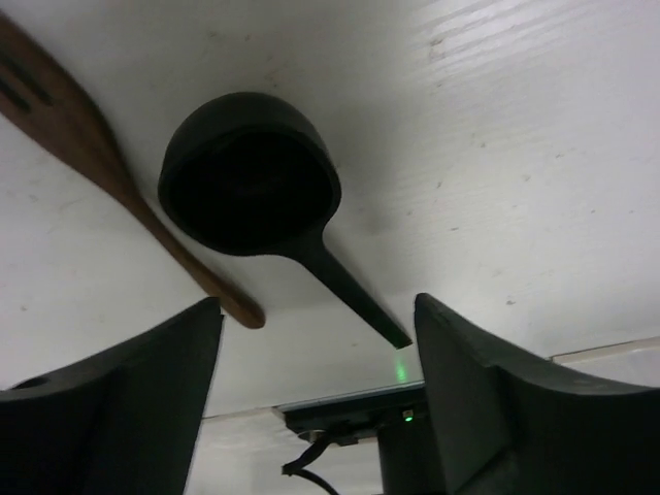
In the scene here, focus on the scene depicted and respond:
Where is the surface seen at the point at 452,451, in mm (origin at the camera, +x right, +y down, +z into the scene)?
(31, 51, 103)

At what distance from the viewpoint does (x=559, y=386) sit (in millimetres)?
63

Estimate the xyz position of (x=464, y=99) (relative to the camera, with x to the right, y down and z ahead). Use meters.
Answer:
(0.040, -0.045, 0.122)

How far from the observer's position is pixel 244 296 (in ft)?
0.643

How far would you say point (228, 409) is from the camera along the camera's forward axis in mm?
319

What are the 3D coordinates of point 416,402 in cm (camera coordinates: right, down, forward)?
(6.2, 11.2, 30.0)

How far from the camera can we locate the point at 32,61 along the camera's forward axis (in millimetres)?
102

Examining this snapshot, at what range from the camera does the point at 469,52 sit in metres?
0.110

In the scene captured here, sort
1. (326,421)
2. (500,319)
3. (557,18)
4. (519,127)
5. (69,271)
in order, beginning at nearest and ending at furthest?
(557,18)
(519,127)
(69,271)
(500,319)
(326,421)

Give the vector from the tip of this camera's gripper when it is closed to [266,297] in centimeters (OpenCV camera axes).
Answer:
(-2.7, 0.4, 5.0)

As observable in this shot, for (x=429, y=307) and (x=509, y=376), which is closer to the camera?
(x=509, y=376)

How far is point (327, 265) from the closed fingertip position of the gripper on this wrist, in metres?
0.018

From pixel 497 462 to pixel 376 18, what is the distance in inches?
4.08

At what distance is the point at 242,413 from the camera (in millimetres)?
322

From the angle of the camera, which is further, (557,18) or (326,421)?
(326,421)

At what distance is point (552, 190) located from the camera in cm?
15.5

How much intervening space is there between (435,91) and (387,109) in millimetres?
15

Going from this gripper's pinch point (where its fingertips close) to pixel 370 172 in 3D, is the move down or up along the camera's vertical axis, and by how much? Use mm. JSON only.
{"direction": "up", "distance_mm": 46}

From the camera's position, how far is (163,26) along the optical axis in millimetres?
100

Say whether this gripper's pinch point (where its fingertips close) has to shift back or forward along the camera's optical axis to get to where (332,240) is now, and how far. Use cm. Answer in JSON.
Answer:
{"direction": "forward", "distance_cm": 2.0}

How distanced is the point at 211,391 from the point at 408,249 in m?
0.193

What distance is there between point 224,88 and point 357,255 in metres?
0.089

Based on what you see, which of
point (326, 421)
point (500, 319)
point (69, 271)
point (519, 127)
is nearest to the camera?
point (519, 127)

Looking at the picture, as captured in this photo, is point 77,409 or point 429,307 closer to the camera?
point 77,409

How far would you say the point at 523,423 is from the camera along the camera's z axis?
2.53 inches

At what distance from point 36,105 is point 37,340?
0.158m

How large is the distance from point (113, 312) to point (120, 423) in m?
0.140
